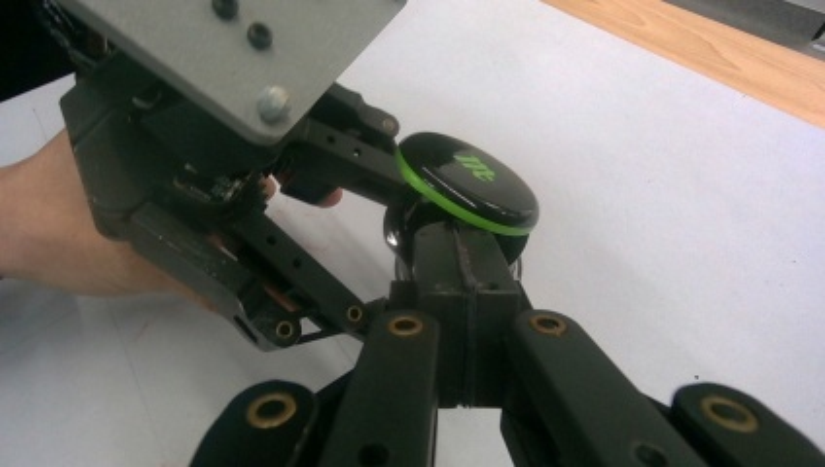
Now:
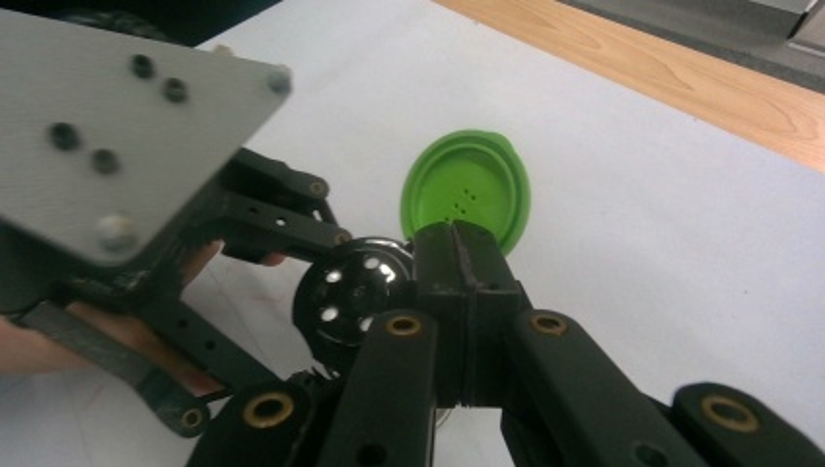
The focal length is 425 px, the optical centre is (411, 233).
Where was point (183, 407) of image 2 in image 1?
[277, 318]
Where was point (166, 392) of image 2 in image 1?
[259, 300]
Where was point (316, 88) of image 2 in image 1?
hidden
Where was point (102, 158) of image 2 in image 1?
[259, 32]
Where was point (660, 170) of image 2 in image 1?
[707, 143]
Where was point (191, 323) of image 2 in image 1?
[281, 238]
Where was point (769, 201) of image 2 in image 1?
[819, 177]
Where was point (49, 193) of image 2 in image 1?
[218, 57]
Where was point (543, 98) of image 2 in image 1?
[589, 68]
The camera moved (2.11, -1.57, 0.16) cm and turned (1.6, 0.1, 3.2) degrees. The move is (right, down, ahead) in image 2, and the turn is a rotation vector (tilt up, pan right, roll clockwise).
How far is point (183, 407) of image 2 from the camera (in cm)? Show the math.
Match in image 1: (277, 318)
Lens distortion: small
With the camera's turn undone = (277, 318) rotated by (-1.6, -0.1, -3.2) degrees = (281, 338)
Disparity in x = 281 − 183 = 98 px
Pixels from centre = 281 − 411 = -130 px
Depth = (focal length × move right − pixels from centre × move ahead) ÷ disparity = (425 × 2.11 − (-130) × 0.16) ÷ 98 = (896.75 − (-20.8)) ÷ 98 = 917.55 ÷ 98 = 9.4 cm
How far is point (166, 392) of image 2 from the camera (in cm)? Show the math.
Match in image 1: (259, 300)
Lens distortion: small
With the camera's turn undone = (259, 300) rotated by (-1.6, -0.1, -3.2) degrees = (262, 321)
Disparity in x = 262 − 166 = 96 px
Pixels from centre = 262 − 411 = -149 px
Depth = (focal length × move right − pixels from centre × move ahead) ÷ disparity = (425 × 2.11 − (-149) × 0.16) ÷ 96 = (896.75 − (-23.84)) ÷ 96 = 920.59 ÷ 96 = 9.6 cm
